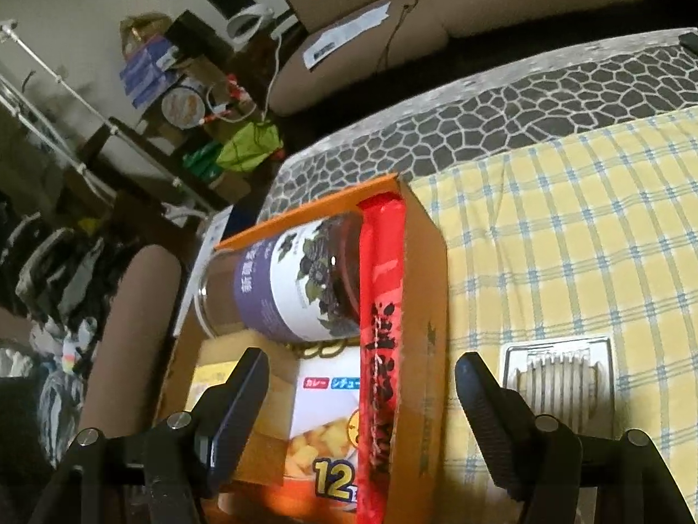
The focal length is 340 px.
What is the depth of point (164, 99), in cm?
125.8
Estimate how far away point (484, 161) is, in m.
0.315
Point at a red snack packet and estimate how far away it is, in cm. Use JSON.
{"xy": [383, 232], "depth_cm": 21.7}
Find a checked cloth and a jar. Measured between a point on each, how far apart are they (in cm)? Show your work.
Checked cloth: pixel (600, 244), depth ≈ 21.2 cm
Jar: pixel (291, 287), depth ≈ 22.8 cm
Offset across the image ≈ 23.1 cm
Depth offset = 22.8 - 21.2 = 1.6 cm
Total distance = √(offset across the image² + depth offset²) = √(23.1² + 1.6²) = 23.2 cm
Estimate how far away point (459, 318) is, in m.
0.250
